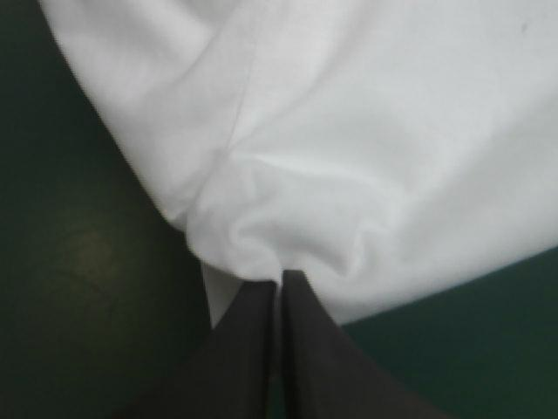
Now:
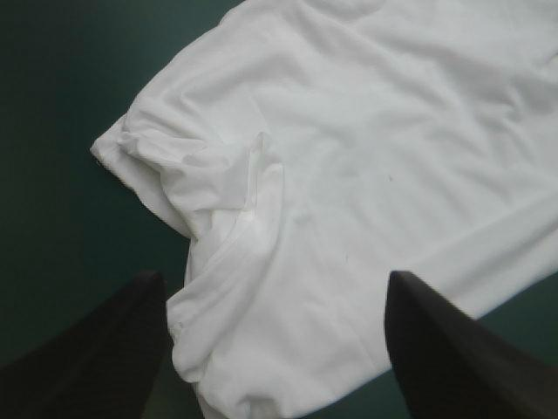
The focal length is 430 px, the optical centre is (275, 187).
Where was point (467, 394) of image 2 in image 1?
on the gripper
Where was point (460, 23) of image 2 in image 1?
out of view
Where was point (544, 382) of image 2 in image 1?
on the gripper
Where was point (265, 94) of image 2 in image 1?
out of view
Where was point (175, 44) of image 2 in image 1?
out of view
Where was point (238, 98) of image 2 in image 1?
out of view
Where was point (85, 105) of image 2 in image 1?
out of view
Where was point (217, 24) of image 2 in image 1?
out of view
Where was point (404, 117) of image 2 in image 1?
out of view
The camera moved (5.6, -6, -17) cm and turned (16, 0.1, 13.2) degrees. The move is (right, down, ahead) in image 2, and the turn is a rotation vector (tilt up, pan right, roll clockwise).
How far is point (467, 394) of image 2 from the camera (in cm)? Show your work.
Match in image 1: it moves with the camera, so can't triangulate
Estimated depth ≈ 7.5 cm
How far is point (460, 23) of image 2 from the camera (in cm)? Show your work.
Match in image 1: out of view, so can't triangulate
Estimated depth ≈ 36.1 cm
